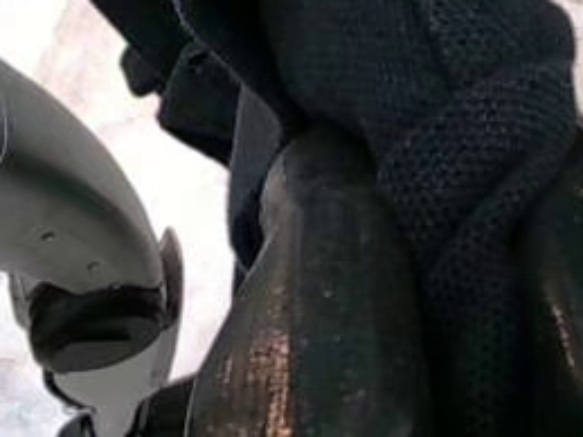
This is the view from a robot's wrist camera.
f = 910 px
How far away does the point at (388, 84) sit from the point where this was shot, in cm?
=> The point at (388, 84) sits about 7.5 centimeters away.
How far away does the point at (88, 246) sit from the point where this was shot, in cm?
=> The point at (88, 246) sits about 45.5 centimeters away.
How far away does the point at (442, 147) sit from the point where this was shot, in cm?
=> The point at (442, 147) sits about 6.8 centimeters away.
